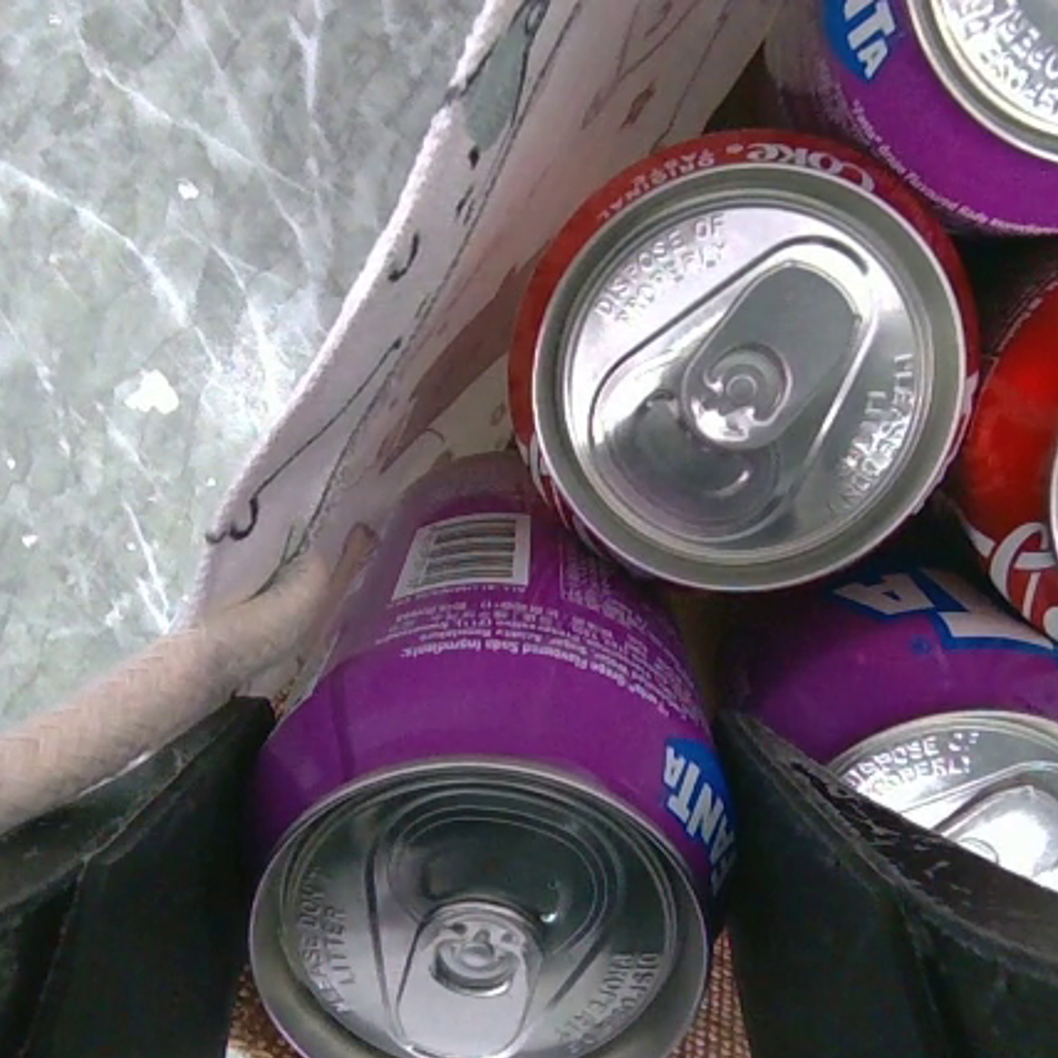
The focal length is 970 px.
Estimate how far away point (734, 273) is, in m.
0.120
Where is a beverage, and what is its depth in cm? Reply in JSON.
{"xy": [744, 348], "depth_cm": 12.2}
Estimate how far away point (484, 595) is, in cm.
12.4
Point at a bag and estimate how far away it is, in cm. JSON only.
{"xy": [568, 87], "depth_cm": 11.9}
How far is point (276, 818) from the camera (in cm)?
11.2
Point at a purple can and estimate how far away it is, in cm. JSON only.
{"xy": [496, 831], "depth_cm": 10.8}
